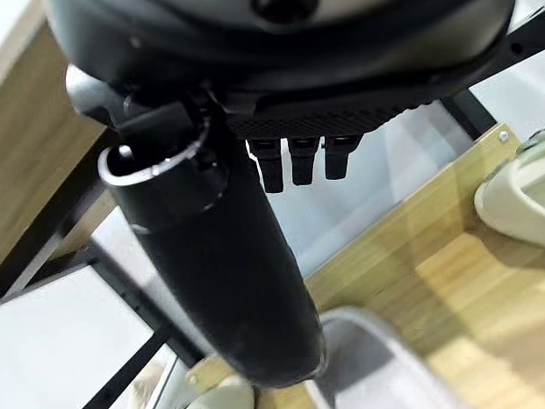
- does the point at (309, 319) sit closer to the lens than the point at (426, 312) does
- yes
- Next, the distance between the point at (56, 71) and the point at (426, 312).
- 40.5 centimetres
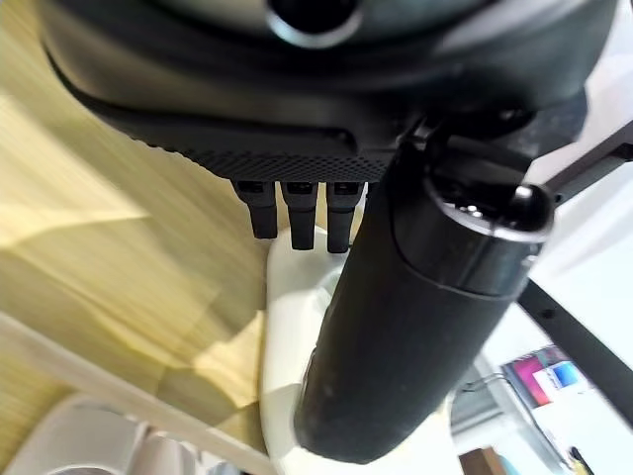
- does the point at (375, 278) sit closer to the lens than the point at (231, 424) does
- yes
- Next, the distance between the point at (384, 338) and the point at (328, 379).
- 2.8 centimetres
